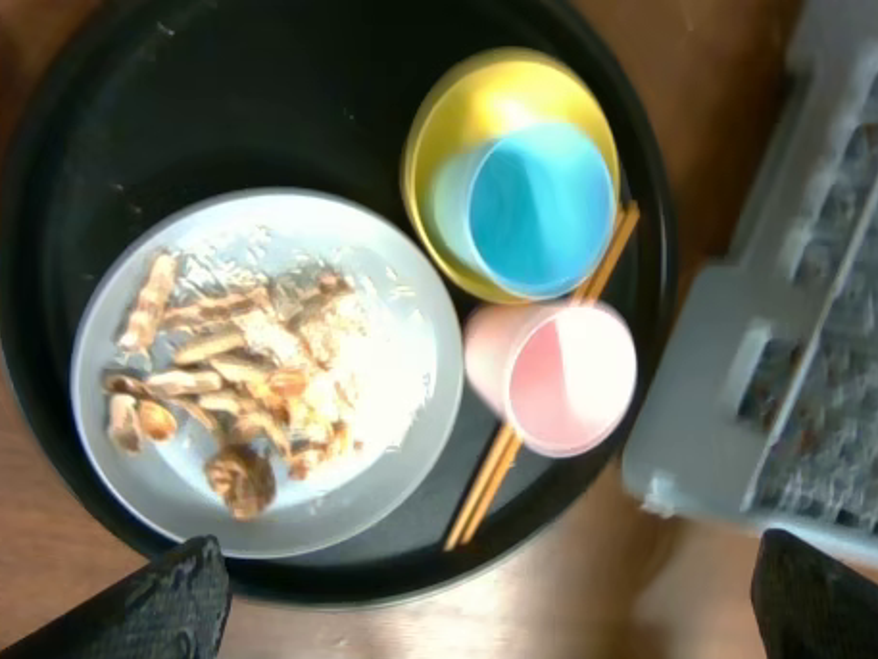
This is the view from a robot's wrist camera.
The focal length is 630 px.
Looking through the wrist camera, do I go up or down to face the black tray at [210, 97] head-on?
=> Up
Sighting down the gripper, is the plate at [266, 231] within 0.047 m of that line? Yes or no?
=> No
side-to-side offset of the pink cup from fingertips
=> 0.030 m to the right
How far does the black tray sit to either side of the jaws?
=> 0.132 m to the left
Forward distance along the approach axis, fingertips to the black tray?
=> About 0.238 m
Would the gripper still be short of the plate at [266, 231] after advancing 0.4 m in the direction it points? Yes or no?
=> No
